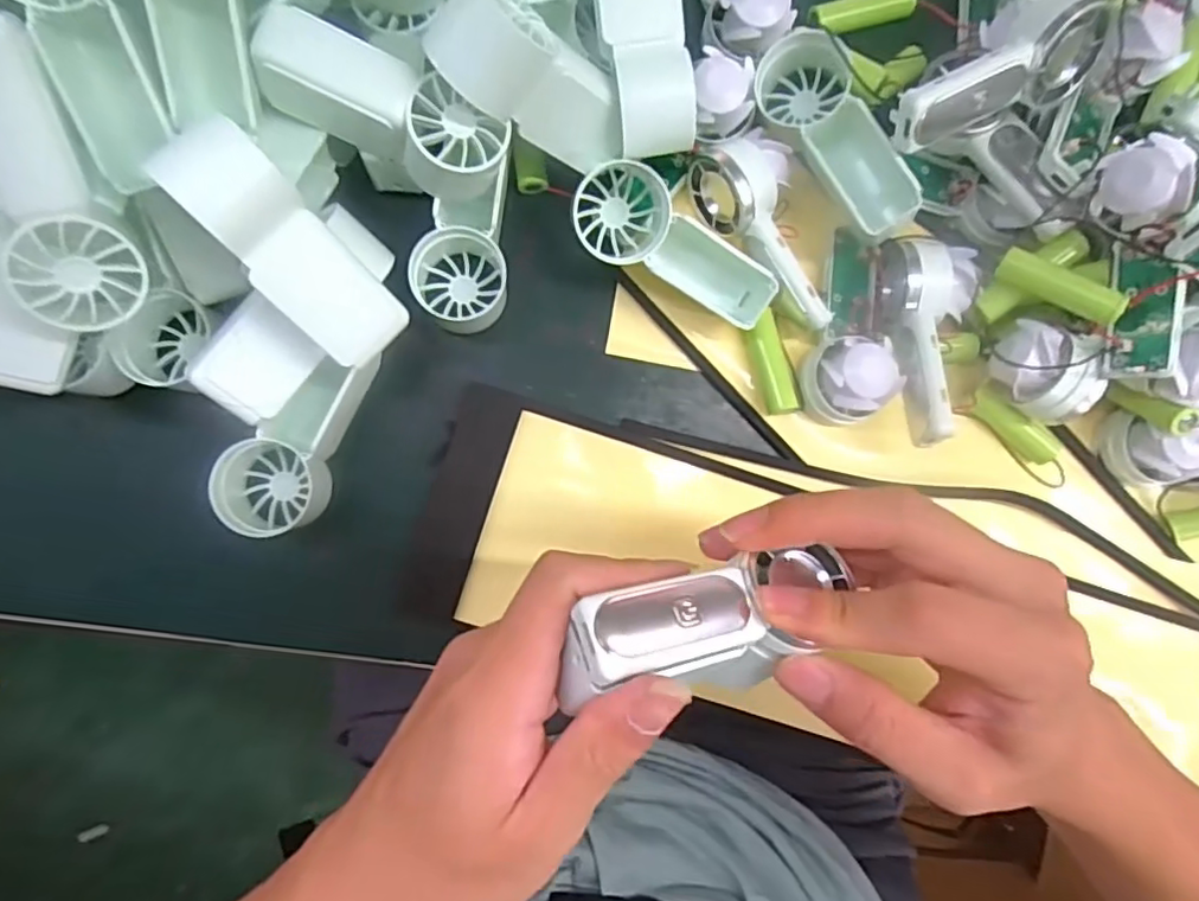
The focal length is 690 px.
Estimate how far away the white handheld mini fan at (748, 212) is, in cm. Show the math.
Edges: (736, 137), (812, 330)
Real size ≈ 9.3 cm
Apparent size = sqrt((812 - 736)^2 + (330 - 137)^2) = 207 px
Distance = focal length * real size / apparent size = 690 * 9.3 / 207 = 31.0 cm
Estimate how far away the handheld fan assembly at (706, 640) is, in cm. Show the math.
Edges: (566, 635), (853, 589)
Real size ≈ 9.0 cm
Apparent size = sqrt((853 - 566)^2 + (635 - 589)^2) = 291 px
Distance = focal length * real size / apparent size = 690 * 9.0 / 291 = 21.3 cm
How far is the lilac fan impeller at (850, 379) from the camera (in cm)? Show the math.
Edges: (798, 379), (904, 379)
Real size ≈ 4.8 cm
Apparent size = 904 - 798 = 106 px
Distance = focal length * real size / apparent size = 690 * 4.8 / 106 = 31.2 cm
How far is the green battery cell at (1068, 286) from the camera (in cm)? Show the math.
Edges: (1001, 260), (1121, 315)
Real size ≈ 5.6 cm
Apparent size = sqrt((1121 - 1001)^2 + (315 - 260)^2) = 132 px
Distance = focal length * real size / apparent size = 690 * 5.6 / 132 = 29.3 cm
